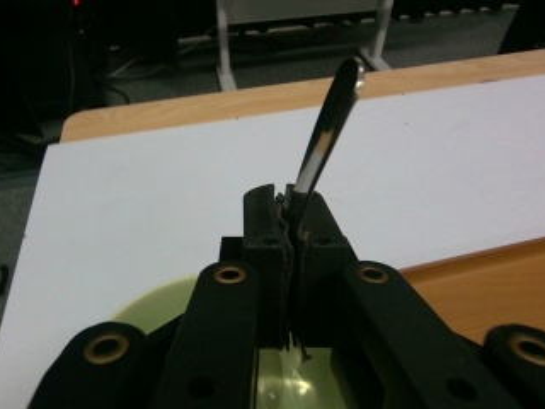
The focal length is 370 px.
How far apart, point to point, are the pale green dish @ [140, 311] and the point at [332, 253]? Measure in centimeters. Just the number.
12.5
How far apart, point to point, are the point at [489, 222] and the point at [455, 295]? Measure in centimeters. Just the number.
8.6
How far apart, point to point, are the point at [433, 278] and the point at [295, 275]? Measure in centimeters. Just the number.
20.6
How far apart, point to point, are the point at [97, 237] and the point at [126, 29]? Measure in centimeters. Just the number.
169.6
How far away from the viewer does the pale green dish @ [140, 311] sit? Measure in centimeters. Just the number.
17.1
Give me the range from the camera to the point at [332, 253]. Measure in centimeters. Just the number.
8.0
